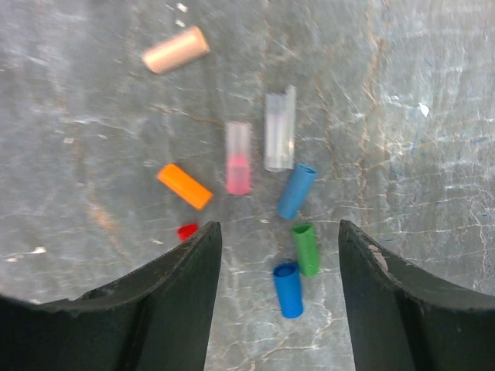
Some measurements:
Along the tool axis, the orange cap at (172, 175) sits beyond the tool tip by 4.4 cm.
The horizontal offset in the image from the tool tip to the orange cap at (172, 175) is 6.0 cm left.
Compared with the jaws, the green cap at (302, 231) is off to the right.
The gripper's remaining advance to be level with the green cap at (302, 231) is 2.3 cm.
